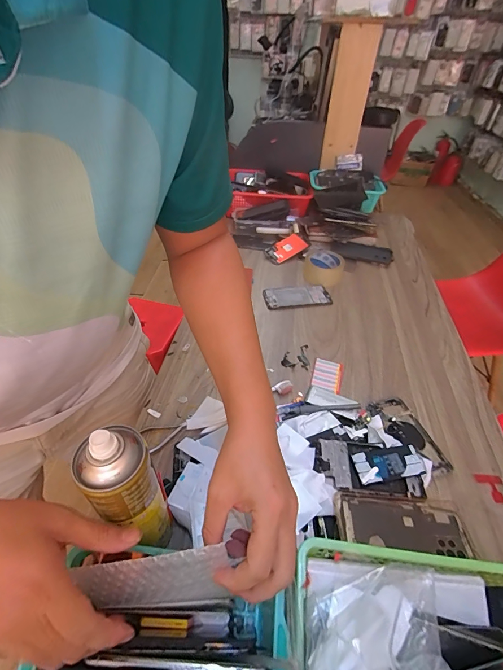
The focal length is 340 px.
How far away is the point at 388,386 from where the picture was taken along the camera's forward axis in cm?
63.4

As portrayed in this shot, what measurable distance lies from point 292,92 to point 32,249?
226.7cm

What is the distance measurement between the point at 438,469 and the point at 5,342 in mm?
565

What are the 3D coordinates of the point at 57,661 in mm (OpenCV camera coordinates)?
(-146, 246, 257)

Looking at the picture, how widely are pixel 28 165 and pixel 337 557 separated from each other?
0.433 metres

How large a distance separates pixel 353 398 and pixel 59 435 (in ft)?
1.532

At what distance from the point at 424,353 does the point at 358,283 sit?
257 mm

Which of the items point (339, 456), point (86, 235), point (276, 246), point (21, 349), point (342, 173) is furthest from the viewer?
point (342, 173)

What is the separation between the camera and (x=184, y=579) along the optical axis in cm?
30.0

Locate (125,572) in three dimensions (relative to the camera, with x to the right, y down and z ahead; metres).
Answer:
(-0.109, 0.205, 0.294)

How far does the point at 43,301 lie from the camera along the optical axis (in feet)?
0.839

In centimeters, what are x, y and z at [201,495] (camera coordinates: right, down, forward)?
(-6.6, 20.9, 44.7)

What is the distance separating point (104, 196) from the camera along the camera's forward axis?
0.239 meters

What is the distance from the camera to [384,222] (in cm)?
113.8

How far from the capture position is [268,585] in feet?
0.966

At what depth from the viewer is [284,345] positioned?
27.61 inches

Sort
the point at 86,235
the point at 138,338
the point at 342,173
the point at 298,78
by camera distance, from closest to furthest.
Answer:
the point at 86,235 → the point at 138,338 → the point at 342,173 → the point at 298,78

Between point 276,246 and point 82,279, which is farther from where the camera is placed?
point 276,246

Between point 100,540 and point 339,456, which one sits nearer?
point 100,540

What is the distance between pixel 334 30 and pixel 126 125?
1.454m

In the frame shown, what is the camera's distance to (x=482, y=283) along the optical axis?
1414 millimetres

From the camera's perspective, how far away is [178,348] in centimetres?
67.7
